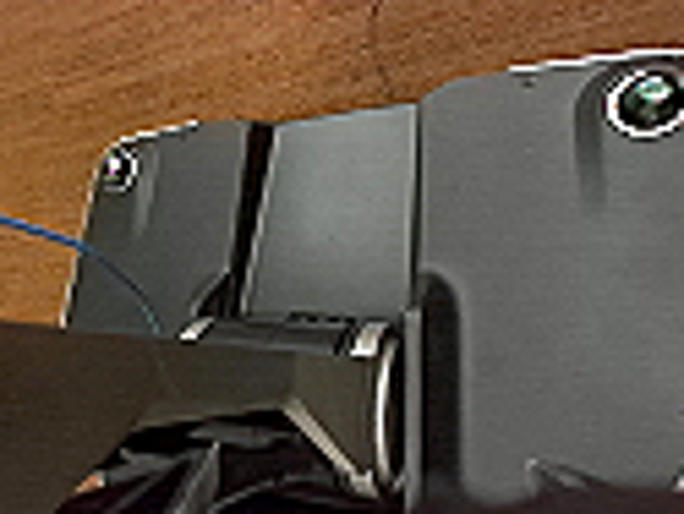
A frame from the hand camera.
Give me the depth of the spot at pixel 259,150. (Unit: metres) It's roughly 0.541 m from the lens.
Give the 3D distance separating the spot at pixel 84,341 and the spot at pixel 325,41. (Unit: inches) The distance is about 30.2 in.
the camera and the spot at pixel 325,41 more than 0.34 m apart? Yep.
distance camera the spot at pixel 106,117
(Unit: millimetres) I'd estimate 942 mm.
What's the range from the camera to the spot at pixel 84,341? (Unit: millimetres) Roughly 156 mm from the viewpoint.
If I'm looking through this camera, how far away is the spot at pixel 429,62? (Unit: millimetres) I'd estimate 758 mm.
